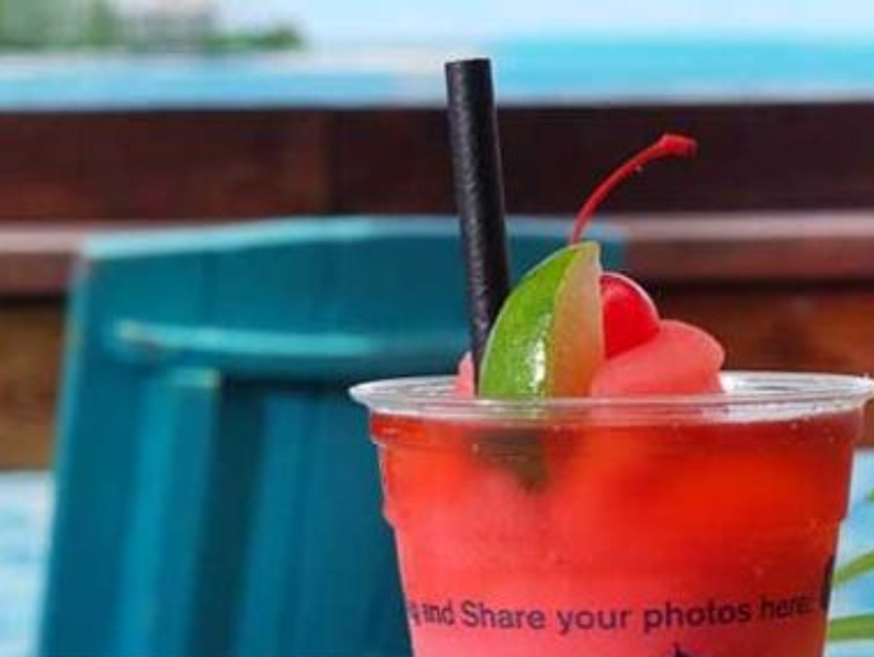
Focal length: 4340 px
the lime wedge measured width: 1.9 centimeters
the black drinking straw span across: 0.9 centimeters
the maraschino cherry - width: 1.7 centimeters
